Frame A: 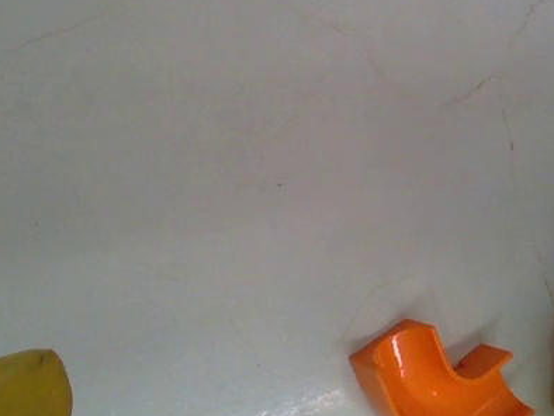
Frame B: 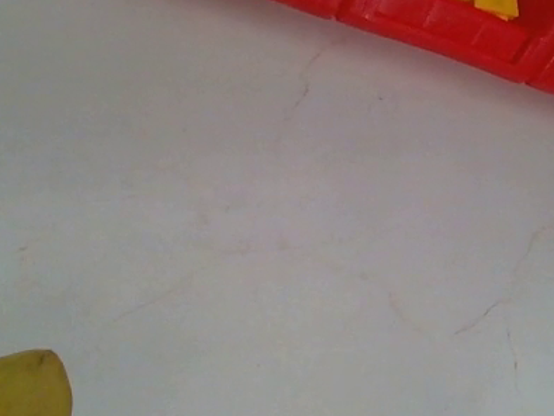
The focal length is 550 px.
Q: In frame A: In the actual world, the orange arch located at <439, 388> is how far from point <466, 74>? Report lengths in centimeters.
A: 14 cm
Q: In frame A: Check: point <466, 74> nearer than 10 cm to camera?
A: no
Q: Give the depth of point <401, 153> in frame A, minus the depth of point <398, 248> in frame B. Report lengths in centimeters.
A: -5 cm
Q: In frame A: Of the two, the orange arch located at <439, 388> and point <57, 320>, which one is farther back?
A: the orange arch located at <439, 388>
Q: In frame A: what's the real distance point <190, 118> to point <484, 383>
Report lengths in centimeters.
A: 16 cm
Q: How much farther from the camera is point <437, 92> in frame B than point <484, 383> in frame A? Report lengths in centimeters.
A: 7 cm
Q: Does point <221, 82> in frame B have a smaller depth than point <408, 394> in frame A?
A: no
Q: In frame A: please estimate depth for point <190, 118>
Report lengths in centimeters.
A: 20 cm
